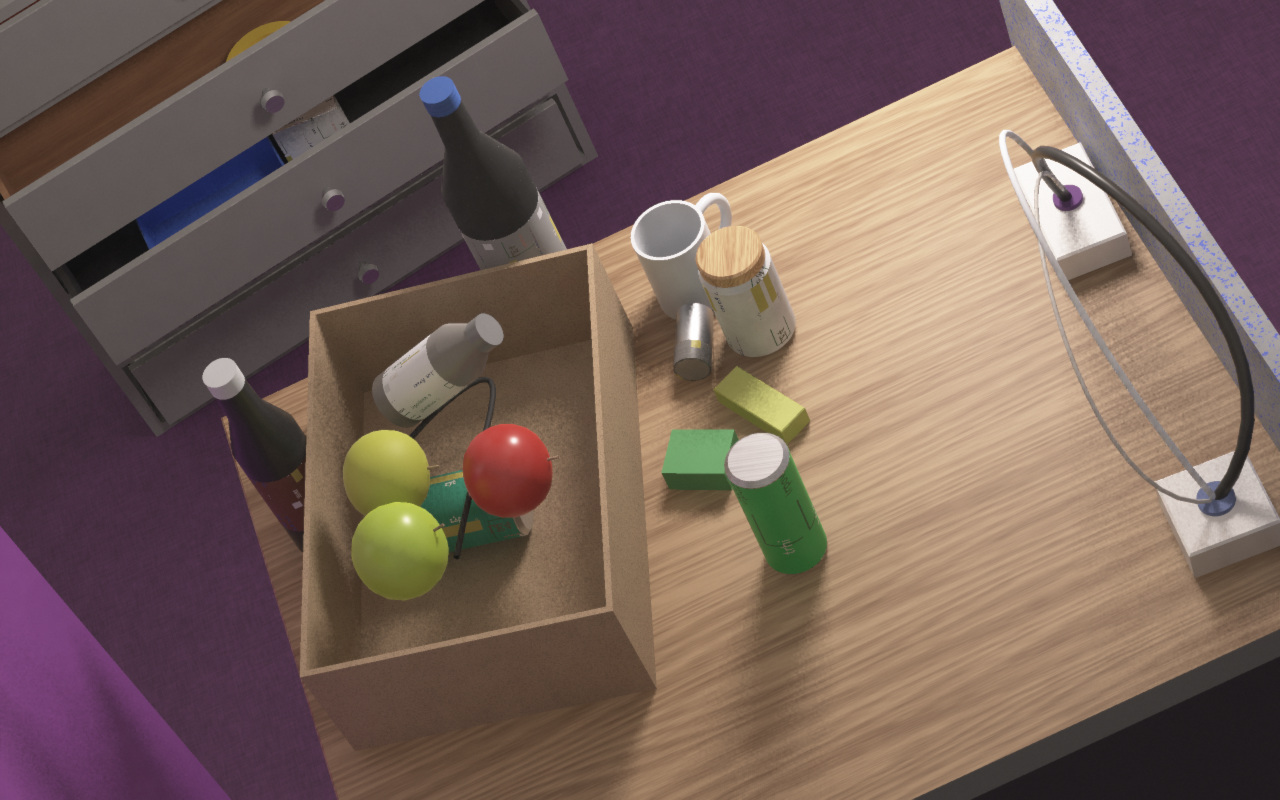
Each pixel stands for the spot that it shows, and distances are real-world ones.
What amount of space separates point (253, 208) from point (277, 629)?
1.723 feet

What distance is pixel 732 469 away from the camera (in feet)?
7.150

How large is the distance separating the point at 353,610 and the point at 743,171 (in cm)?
143.6

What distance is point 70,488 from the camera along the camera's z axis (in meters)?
3.669

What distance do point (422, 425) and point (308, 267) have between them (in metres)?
1.258

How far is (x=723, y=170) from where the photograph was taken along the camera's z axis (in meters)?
3.664

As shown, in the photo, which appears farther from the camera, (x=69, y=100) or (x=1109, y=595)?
(x=69, y=100)

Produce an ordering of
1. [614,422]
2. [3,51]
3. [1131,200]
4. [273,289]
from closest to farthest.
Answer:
[1131,200]
[614,422]
[3,51]
[273,289]

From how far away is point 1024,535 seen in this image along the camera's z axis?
2.225 m

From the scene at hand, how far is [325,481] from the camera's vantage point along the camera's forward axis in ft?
7.731

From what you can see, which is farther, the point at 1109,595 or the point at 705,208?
the point at 705,208

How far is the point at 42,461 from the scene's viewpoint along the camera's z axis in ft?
12.182

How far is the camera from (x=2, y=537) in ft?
8.444

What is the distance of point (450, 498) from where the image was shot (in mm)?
2333

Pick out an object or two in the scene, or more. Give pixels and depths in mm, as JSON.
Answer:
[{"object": "bottle", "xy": [435, 370], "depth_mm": 2329}, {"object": "mug", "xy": [675, 249], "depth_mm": 2478}]

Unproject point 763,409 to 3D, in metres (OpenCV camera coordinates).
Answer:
(0.105, 0.008, 2.352)

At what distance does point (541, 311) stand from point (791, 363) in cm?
22.7

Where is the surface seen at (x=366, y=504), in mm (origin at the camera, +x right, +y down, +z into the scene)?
(-224, 86, 2274)
